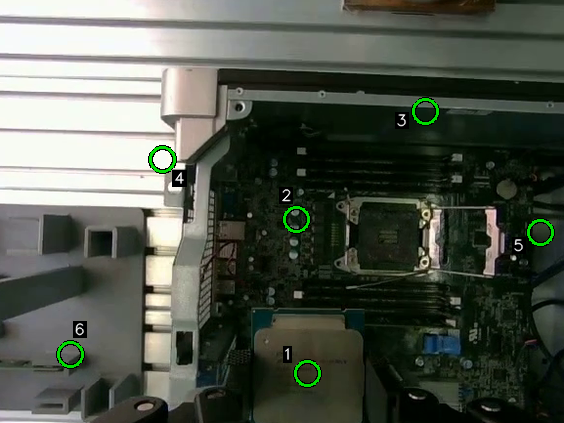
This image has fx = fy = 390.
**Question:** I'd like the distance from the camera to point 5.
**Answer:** Approx. 390 mm.

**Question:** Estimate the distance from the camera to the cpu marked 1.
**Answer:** Approx. 149 mm.

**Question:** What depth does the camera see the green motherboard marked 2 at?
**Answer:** Approx. 378 mm.

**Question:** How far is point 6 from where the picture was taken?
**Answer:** Approx. 386 mm.

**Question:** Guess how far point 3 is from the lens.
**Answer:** Approx. 244 mm.

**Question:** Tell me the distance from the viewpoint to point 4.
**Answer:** Approx. 405 mm.

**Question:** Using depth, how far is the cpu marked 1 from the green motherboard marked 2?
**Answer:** Approx. 235 mm.

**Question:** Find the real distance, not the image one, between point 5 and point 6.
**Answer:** Approx. 490 mm.

